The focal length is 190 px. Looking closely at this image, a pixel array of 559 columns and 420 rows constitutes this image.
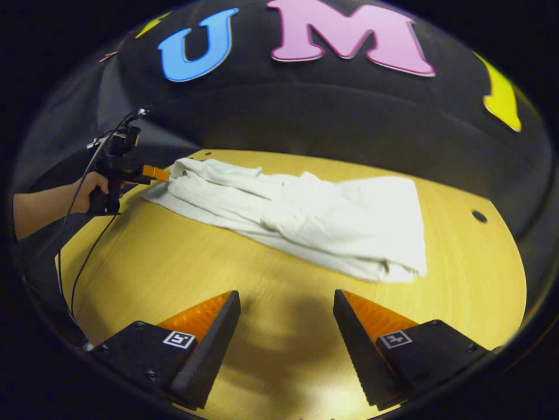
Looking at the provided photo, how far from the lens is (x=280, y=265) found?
0.255 m

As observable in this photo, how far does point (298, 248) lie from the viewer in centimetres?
27.0

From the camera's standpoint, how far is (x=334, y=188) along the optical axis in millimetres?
365

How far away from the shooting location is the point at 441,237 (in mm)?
266

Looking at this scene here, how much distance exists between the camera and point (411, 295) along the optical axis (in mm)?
187

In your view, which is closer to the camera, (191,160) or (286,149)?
(191,160)

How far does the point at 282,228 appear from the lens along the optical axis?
0.283 meters

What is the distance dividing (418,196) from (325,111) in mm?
348

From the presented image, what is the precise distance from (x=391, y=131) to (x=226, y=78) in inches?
19.43

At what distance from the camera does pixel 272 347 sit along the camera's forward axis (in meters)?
0.155

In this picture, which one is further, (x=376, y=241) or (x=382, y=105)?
(x=382, y=105)

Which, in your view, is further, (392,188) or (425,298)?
(392,188)

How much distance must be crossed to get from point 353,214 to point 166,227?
1.182 feet

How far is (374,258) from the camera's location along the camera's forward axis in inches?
9.10

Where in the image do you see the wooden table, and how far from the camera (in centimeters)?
(174, 268), 25.1 centimeters

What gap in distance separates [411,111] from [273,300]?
52.5 cm

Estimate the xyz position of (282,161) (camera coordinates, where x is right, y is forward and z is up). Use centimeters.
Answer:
(0.9, 56.3, 17.2)

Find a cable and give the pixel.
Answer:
(88,256)

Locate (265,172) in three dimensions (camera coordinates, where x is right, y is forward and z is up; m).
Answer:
(-0.039, 0.512, 0.118)
